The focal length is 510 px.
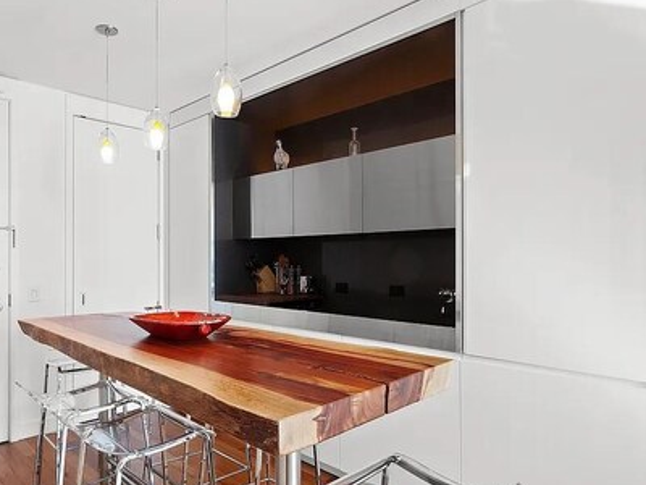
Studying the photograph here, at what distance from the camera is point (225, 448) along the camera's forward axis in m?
3.43

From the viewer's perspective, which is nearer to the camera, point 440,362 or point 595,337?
point 440,362

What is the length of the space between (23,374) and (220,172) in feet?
6.82

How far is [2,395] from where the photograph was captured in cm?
351

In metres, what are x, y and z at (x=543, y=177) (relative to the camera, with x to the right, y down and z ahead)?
(0.90, -0.27, 2.12)

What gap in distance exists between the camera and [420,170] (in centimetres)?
282

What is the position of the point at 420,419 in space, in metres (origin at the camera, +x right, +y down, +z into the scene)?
(0.48, 0.87, 2.51)

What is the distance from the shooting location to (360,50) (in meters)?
2.88

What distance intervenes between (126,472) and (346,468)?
1319mm

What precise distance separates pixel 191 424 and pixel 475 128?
1.75 meters

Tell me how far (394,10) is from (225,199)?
198 cm

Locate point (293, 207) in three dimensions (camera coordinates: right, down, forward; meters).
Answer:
(-0.22, -0.25, 3.69)

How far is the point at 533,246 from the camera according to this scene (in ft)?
7.03

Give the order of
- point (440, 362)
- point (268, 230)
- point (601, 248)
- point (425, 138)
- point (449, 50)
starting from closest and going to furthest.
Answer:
1. point (440, 362)
2. point (601, 248)
3. point (449, 50)
4. point (425, 138)
5. point (268, 230)

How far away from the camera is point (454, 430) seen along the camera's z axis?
7.77 ft

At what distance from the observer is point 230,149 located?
4101mm

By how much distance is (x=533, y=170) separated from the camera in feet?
7.06

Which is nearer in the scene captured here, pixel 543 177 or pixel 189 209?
pixel 543 177

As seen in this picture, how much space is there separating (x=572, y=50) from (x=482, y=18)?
1.51 feet

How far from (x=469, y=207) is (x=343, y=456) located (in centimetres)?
162

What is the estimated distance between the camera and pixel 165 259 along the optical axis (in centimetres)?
448

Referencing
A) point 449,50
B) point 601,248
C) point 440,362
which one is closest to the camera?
point 440,362

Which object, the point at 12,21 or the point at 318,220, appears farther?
the point at 318,220
